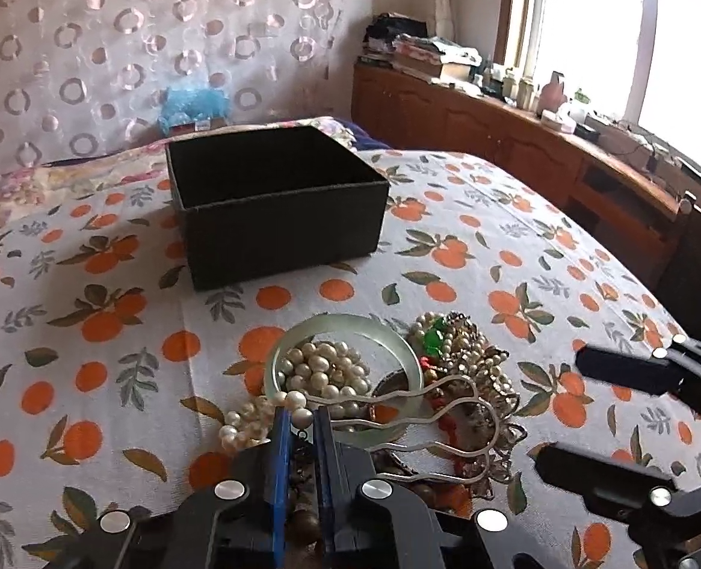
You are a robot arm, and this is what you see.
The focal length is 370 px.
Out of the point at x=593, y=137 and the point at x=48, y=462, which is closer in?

The point at x=48, y=462.

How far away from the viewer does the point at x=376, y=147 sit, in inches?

51.5 inches.

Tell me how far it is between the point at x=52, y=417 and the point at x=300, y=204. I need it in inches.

6.9 inches.

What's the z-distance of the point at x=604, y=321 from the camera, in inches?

9.9 inches.

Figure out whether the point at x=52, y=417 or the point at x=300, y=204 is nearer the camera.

The point at x=52, y=417.

